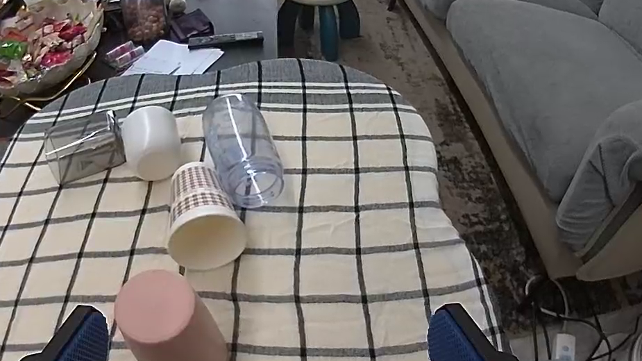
Input: If the robot must leave behind whichever item appears nearer the bottom of the photo, which of the pink cup at (171, 333) or the white cup at (151, 142) does it take?
Output: the white cup
Input: With only the camera's flash lighting them and equally reflective surfaces, which should I tell someone will look dimmer, the white cup at (151, 142) or the pink cup at (171, 333)?
Output: the white cup
Input: Which side of centre would the paper cup at (205, 227) appear on in a copy of this photo wrongly mirrored left-to-right twice, right or left?
Output: left
